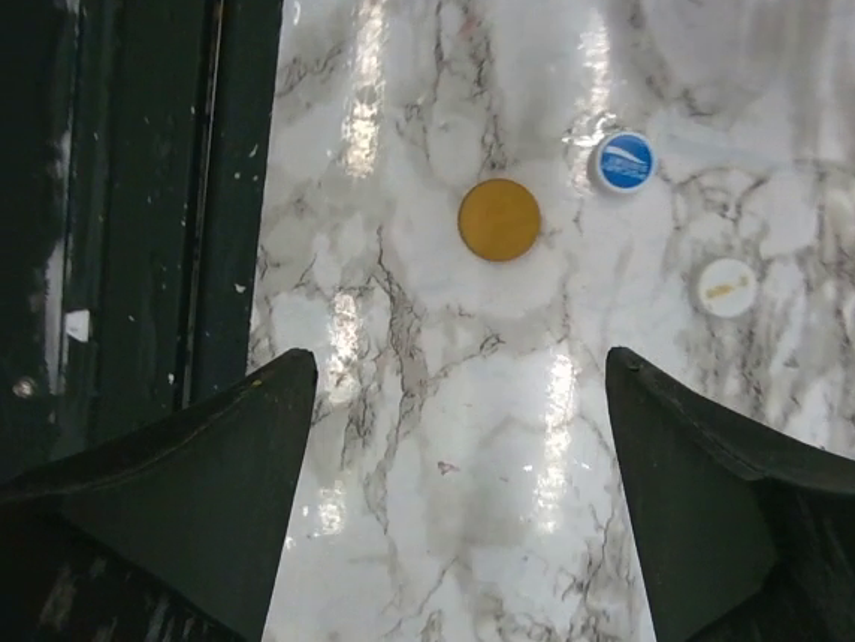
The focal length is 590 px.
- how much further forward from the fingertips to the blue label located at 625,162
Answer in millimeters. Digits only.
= 137
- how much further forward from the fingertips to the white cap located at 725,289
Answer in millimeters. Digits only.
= 97
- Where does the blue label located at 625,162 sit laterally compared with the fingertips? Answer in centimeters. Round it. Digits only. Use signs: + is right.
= 7
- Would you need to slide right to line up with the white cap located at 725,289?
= yes
